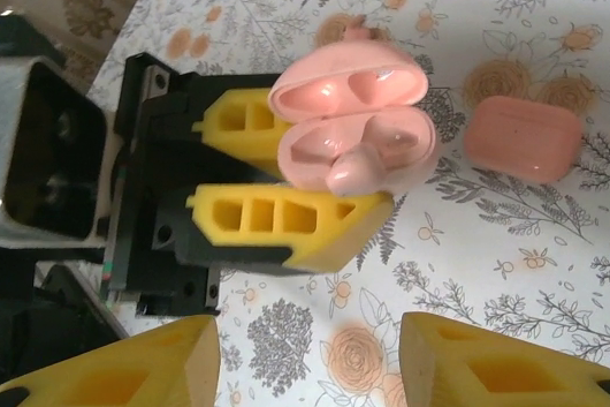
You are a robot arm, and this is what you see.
The forward distance from the fingertips along the gripper's axis to the open case at <353, 115> is 6.0 cm.
In the photo, the open case at <353, 115> is found to the right of the gripper.
Per the wrist feed, pointing the jaws at the open case at <353, 115> needs a move up.
